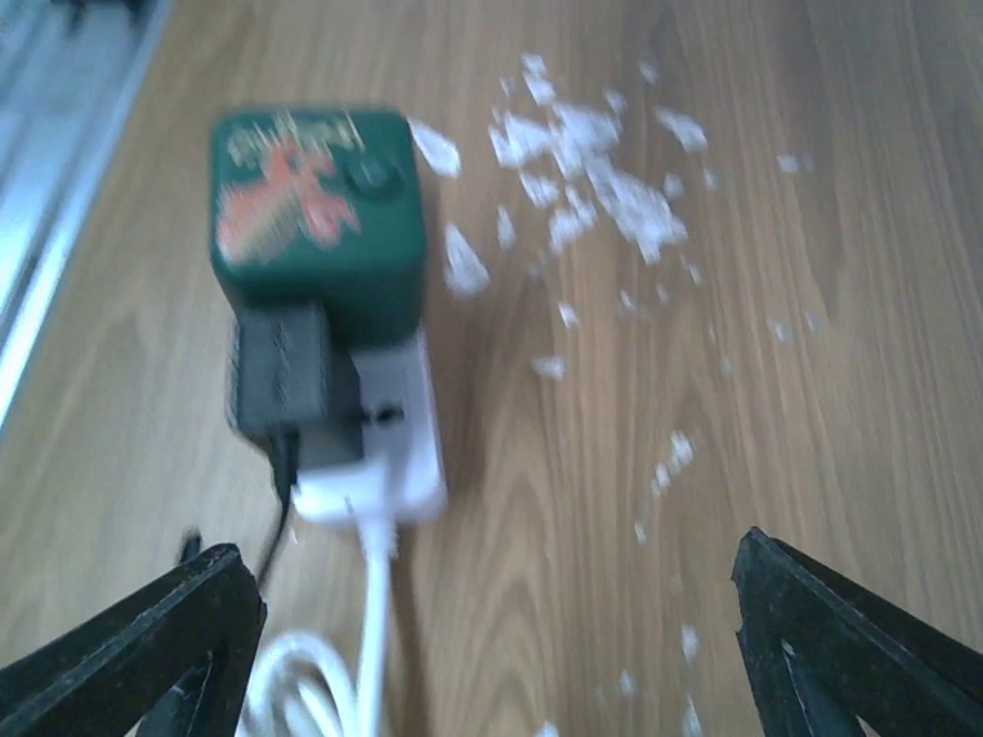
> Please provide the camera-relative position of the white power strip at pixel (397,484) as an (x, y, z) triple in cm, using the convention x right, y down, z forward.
(-3.1, 3.6, 19.2)
